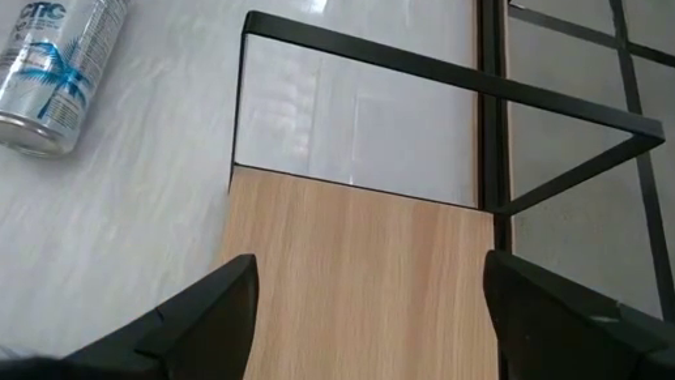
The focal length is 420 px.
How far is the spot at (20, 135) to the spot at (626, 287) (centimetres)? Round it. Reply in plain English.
Looks like 171cm.
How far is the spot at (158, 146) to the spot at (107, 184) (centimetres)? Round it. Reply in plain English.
Looks like 5cm.
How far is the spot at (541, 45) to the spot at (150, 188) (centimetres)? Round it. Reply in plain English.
Looks like 186cm.
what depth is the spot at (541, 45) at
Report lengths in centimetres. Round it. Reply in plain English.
178cm from the camera.
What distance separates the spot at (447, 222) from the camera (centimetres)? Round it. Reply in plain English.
Roughly 31cm from the viewpoint.
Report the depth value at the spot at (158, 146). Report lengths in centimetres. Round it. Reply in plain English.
Somewhere near 33cm.
